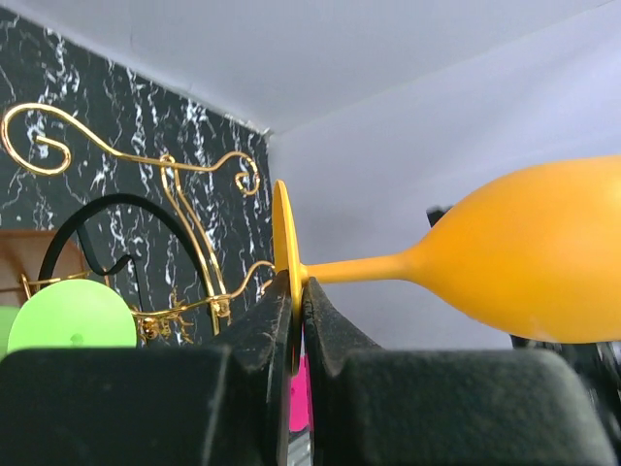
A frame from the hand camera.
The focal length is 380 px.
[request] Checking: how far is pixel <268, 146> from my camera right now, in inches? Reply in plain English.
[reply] Relative to the camera, pixel <268, 146> sits at a depth of 39.8 in.
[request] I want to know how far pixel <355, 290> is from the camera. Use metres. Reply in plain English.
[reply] Pixel <355, 290> is at a depth of 0.858 m.
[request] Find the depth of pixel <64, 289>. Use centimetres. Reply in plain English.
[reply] The distance between the lens and pixel <64, 289> is 22.2 cm.
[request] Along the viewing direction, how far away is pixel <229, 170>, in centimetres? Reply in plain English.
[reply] Pixel <229, 170> has a depth from the camera of 82.9 cm.
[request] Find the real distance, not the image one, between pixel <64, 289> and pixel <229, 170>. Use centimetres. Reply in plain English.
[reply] Pixel <64, 289> and pixel <229, 170> sit about 63.2 cm from each other.
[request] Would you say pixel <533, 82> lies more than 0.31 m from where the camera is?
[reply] Yes.
